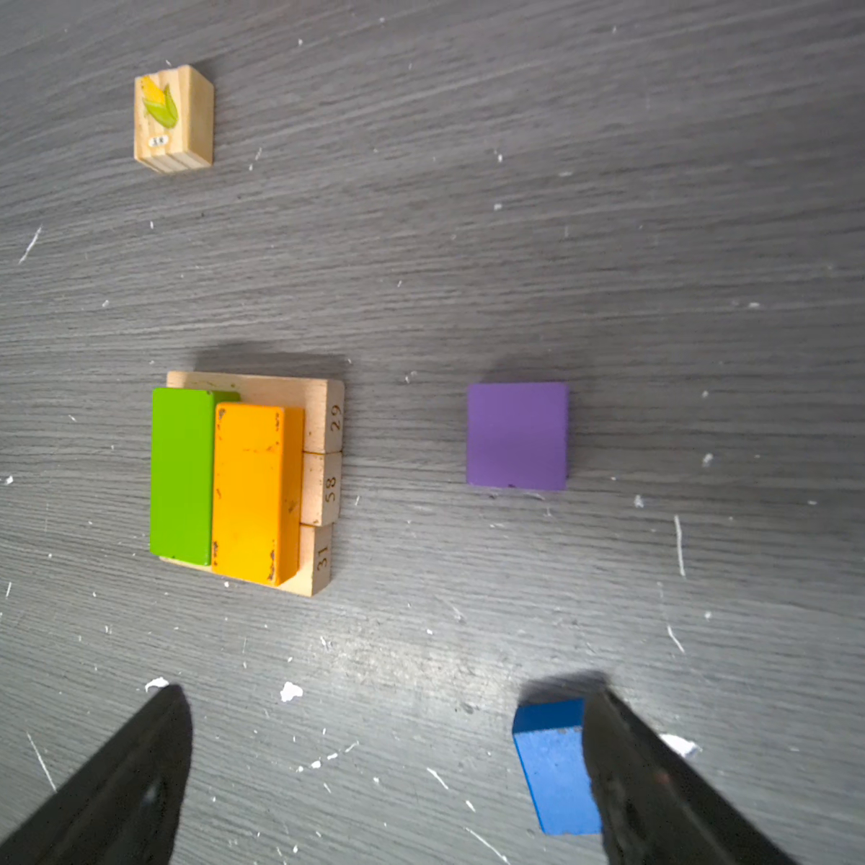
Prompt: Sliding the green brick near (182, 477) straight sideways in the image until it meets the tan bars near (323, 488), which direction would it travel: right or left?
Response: Right.

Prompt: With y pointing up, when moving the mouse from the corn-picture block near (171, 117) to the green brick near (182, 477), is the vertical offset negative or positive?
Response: Negative.

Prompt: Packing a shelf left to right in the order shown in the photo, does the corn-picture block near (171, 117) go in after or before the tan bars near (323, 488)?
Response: Before.

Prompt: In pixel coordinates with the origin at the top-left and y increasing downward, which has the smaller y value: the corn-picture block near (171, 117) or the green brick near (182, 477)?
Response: The corn-picture block.

